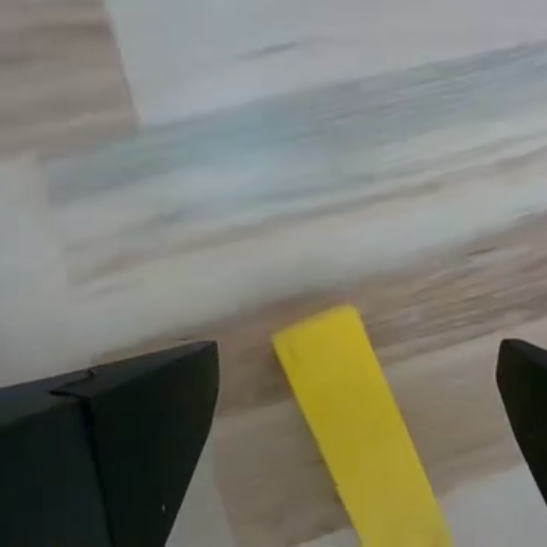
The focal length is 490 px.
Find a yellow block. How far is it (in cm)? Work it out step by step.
Position in the image: (325, 351)
Edges: (322, 455), (402, 421)
Apparent size = sqrt((402 - 322)**2 + (455 - 421)**2) = 87 px
Actual size ~ 2.5 cm
Depth = focal length * actual size / apparent size = 490 * 2.5 / 87 = 14.1 cm
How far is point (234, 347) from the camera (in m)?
0.14
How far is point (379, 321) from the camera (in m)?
0.15
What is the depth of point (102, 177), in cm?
13.5
